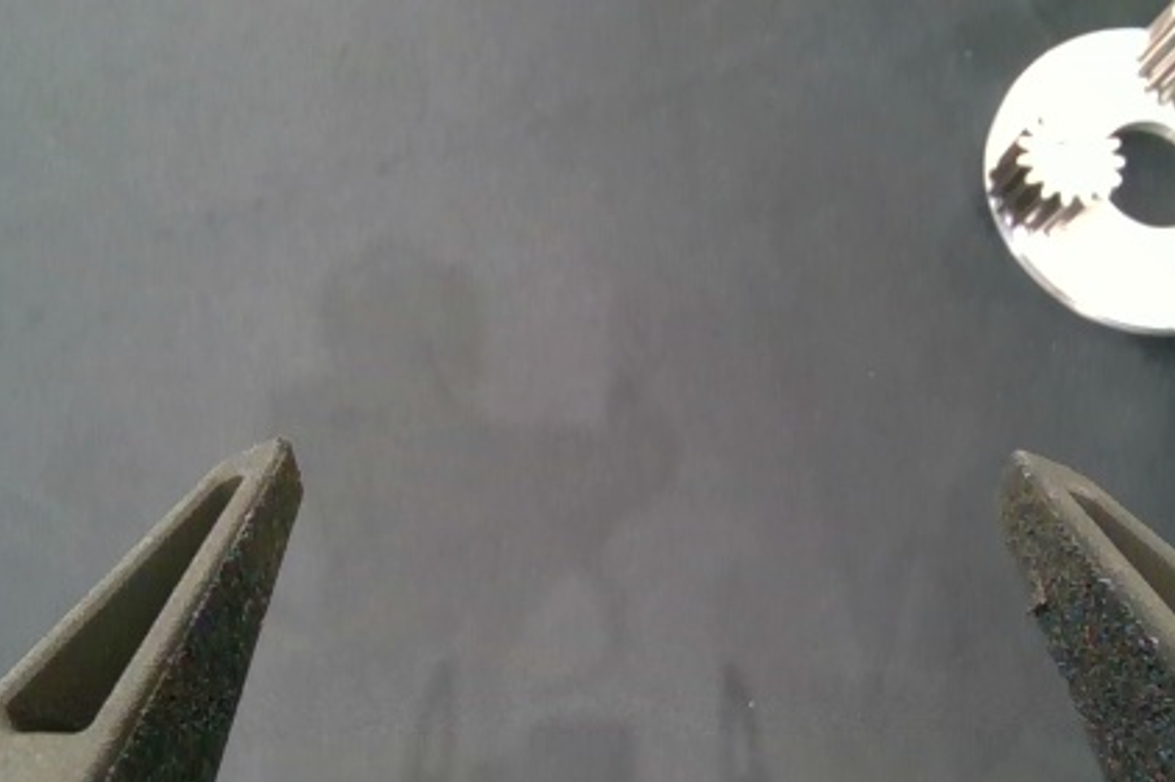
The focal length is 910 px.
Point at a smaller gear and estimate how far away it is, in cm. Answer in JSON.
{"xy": [1059, 171], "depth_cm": 33.8}
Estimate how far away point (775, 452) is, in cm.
33.5
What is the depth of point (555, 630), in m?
0.318
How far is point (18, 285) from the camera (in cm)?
33.3
